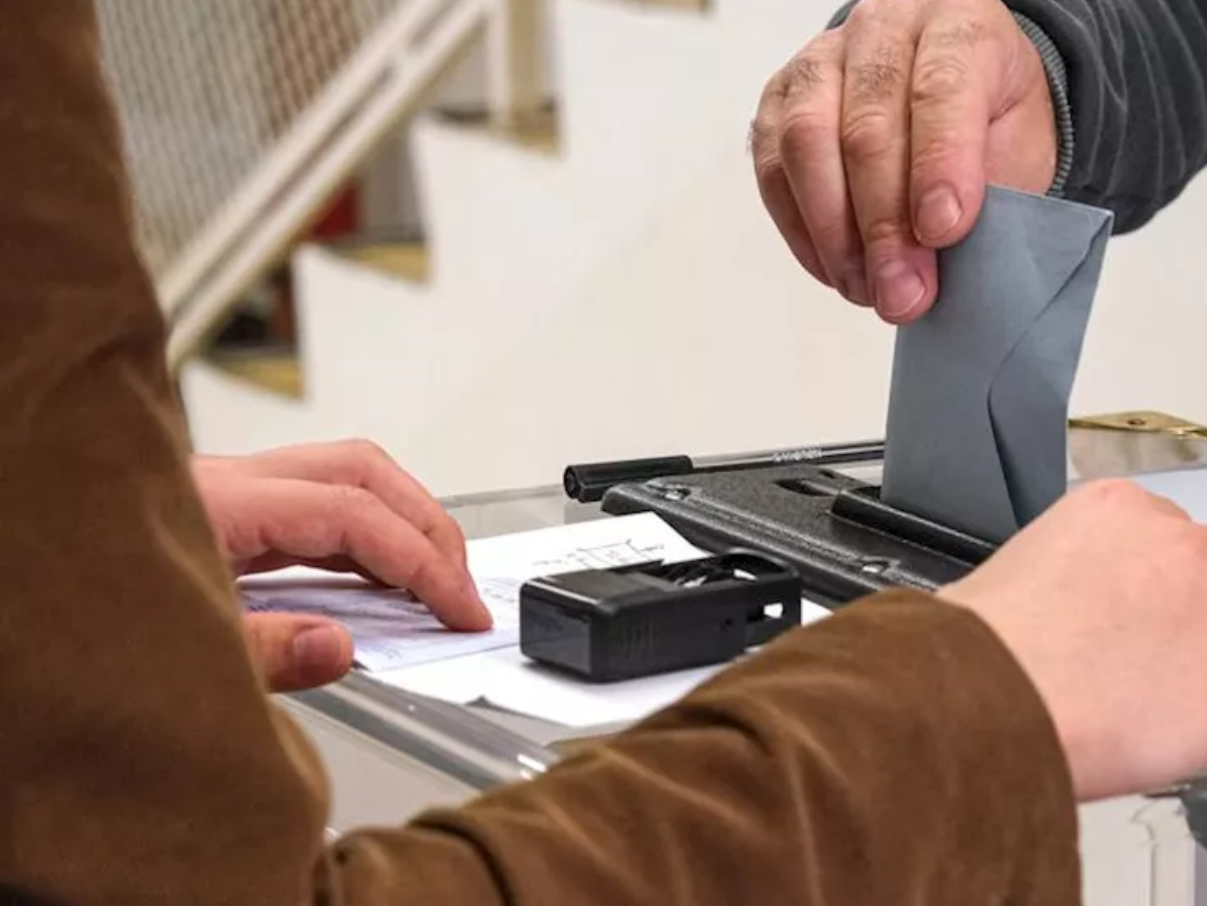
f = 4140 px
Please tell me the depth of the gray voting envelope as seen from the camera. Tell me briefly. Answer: Its depth is about 1.38 m.
